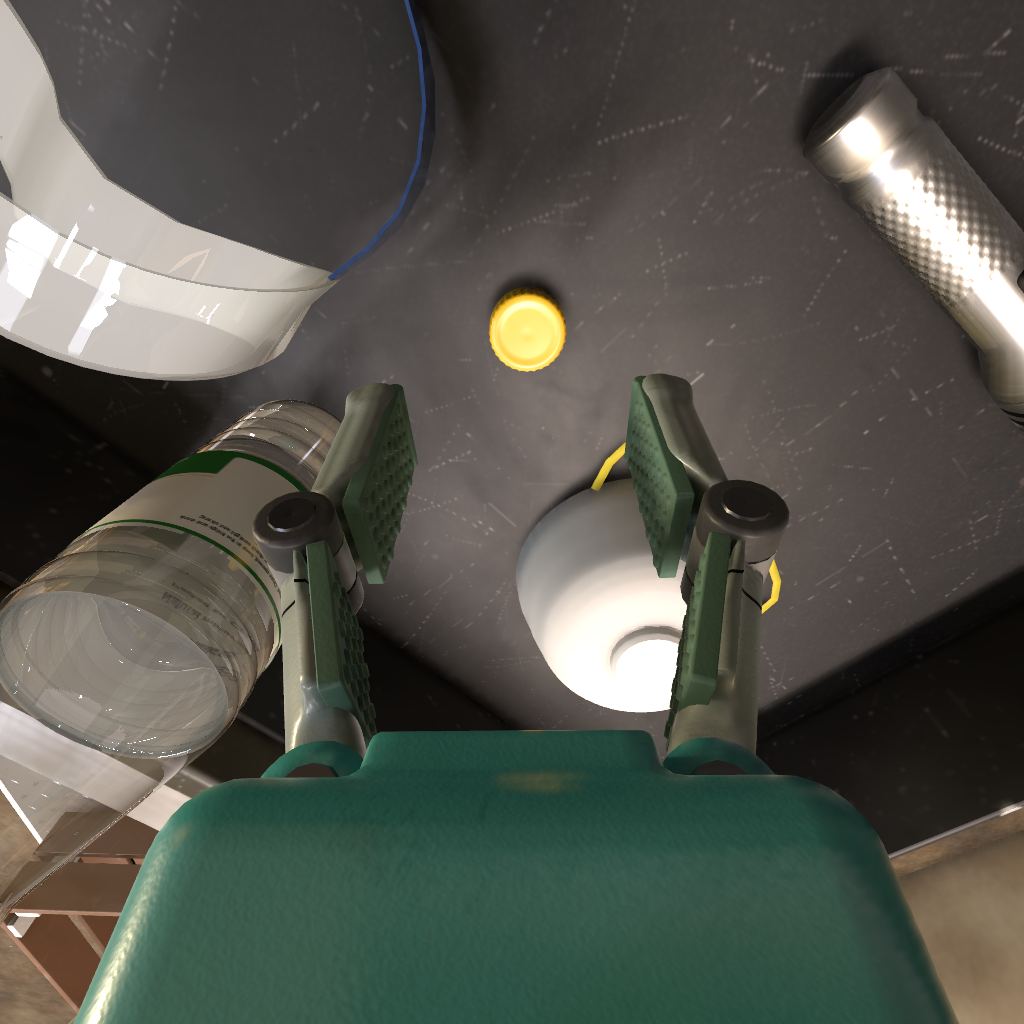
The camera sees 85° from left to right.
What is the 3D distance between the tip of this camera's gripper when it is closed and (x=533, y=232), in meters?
0.122

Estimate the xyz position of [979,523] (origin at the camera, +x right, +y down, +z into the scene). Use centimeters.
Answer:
(22.6, 0.6, 27.2)

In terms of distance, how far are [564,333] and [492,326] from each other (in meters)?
0.029

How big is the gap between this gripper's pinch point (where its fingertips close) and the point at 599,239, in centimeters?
12.5

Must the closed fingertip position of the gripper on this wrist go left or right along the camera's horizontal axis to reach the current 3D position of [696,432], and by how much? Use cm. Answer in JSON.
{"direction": "right", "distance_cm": 3.7}

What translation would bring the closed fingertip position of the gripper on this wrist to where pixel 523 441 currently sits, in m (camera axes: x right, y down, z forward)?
(0.004, -0.017, 0.123)

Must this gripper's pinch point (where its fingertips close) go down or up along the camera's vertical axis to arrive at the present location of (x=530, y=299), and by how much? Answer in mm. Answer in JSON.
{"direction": "up", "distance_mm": 66}

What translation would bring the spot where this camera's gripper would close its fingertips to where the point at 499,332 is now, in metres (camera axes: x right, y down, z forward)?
(-0.007, -0.056, 0.087)

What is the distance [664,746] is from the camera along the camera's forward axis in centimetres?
35.8

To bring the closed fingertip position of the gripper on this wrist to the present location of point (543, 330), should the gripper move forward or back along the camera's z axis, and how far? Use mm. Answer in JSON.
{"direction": "forward", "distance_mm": 86}

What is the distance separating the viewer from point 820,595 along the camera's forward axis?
296 mm

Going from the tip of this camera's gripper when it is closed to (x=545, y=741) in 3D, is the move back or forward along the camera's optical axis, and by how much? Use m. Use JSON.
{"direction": "back", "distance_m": 0.074}

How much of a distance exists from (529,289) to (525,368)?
1.19 inches

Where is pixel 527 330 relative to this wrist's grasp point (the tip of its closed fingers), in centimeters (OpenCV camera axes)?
(0.4, -5.6, 8.6)

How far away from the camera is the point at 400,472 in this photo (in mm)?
135

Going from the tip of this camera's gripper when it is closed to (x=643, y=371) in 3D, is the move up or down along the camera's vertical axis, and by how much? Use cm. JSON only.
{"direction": "up", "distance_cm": 4.5}

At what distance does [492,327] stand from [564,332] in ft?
0.093

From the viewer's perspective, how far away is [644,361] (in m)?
0.239

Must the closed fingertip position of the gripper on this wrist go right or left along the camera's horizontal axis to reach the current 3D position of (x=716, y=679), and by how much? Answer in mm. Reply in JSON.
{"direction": "right", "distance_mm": 26}

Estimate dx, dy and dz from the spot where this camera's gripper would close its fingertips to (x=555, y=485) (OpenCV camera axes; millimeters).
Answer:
(19, 2, 133)
